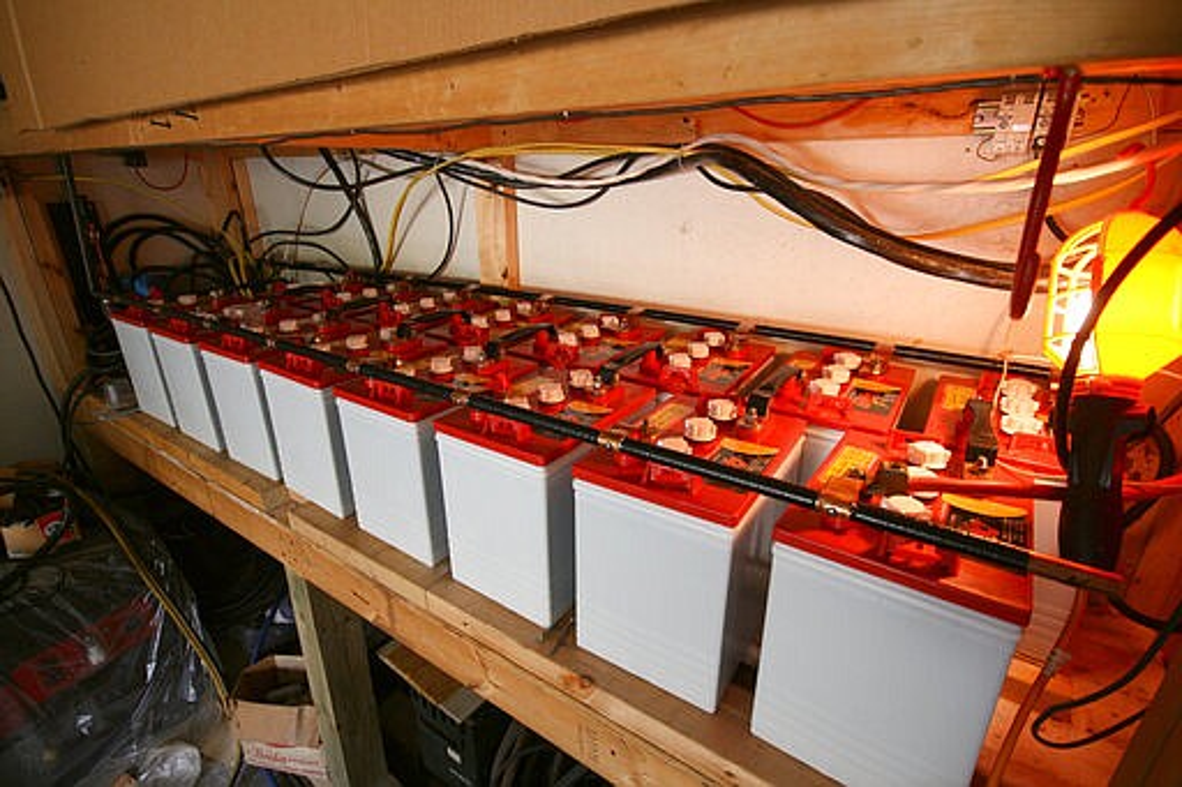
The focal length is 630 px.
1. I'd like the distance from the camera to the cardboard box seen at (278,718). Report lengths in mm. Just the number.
1392
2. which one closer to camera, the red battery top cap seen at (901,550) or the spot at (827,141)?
red battery top cap seen at (901,550)
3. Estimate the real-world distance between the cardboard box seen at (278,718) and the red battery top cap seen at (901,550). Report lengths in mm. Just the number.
1409
